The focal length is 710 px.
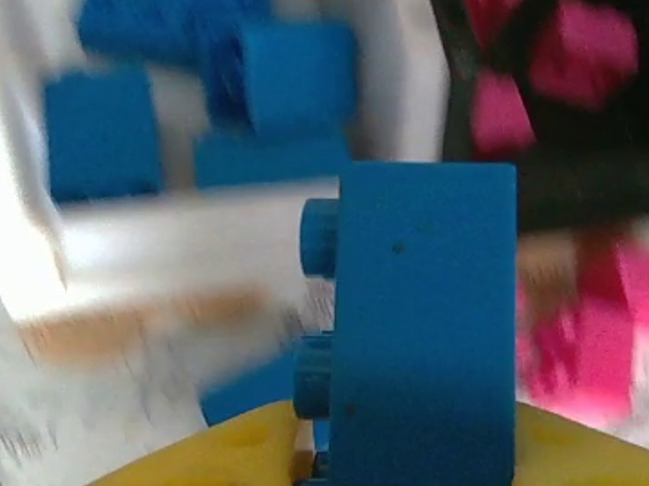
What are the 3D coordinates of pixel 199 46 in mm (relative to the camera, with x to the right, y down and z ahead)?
(-42, -66, 237)

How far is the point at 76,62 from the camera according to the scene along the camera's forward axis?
25.3 centimetres

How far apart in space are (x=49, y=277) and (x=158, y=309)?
4.3cm

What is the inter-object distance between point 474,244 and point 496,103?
0.581ft

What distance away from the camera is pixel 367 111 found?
223mm

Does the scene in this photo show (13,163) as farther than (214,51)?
No

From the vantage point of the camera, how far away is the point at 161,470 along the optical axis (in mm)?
78

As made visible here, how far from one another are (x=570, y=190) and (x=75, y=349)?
16.3cm

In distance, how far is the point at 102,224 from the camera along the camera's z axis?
7.68 inches

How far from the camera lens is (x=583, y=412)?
23.8 cm

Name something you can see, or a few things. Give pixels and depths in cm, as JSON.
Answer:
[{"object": "blue brick", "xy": [413, 309], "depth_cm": 7.2}]

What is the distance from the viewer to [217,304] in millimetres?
237

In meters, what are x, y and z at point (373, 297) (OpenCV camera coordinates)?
(0.005, 0.005, 0.073)

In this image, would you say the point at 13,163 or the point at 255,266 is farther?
the point at 255,266

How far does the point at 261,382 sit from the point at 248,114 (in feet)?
0.269

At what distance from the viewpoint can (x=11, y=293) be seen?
0.645ft

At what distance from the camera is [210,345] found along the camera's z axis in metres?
0.232

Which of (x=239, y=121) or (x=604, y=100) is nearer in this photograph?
(x=239, y=121)
